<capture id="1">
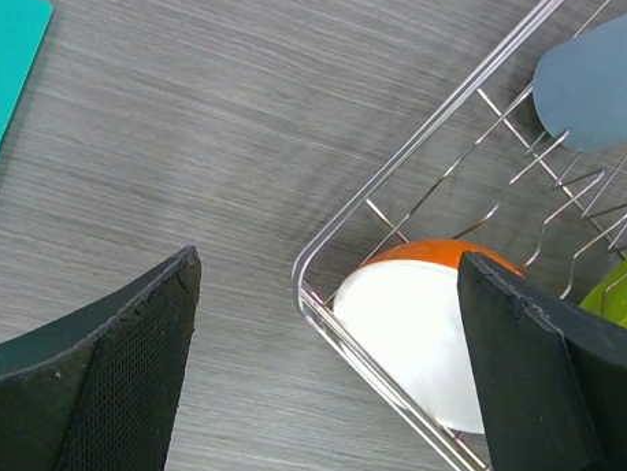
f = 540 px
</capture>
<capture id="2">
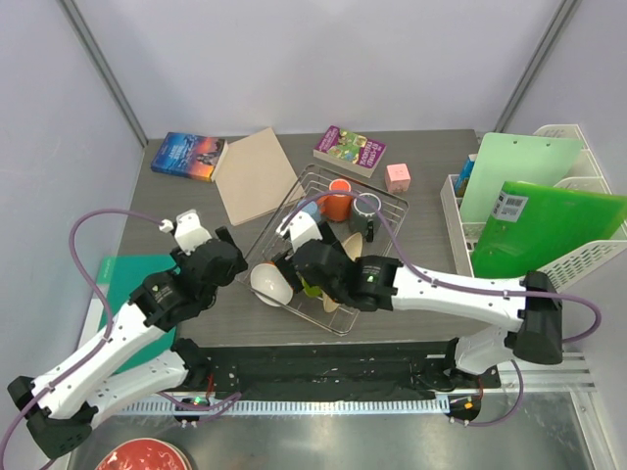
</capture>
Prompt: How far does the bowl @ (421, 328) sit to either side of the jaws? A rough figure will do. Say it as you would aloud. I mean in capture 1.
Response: four centimetres right

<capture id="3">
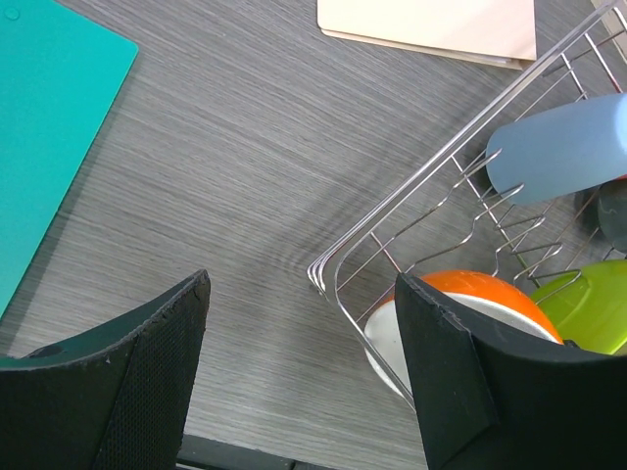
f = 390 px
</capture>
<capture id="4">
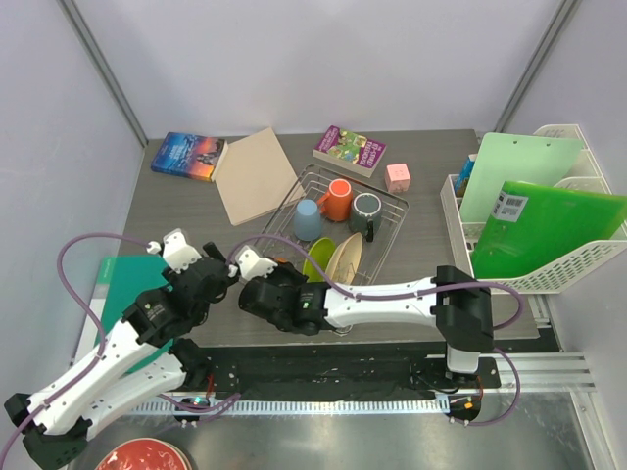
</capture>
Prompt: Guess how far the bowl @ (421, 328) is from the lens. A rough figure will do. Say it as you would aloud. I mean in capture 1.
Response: twenty-seven centimetres

